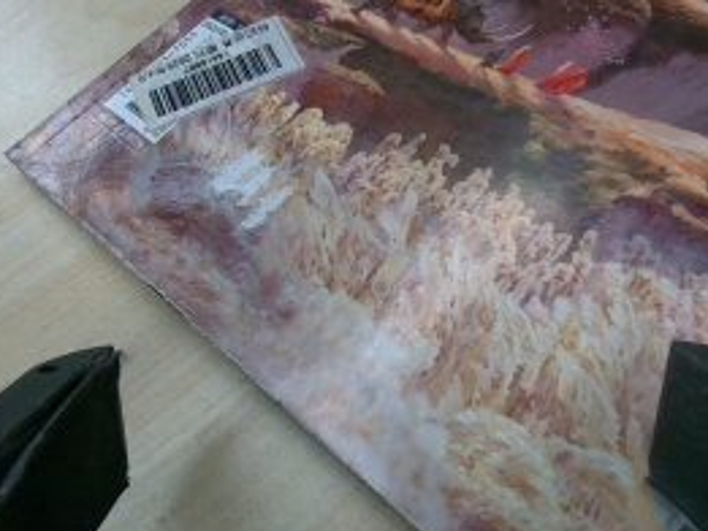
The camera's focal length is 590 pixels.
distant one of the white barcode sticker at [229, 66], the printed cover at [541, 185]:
the white barcode sticker
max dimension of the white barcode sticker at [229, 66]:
4.3 cm
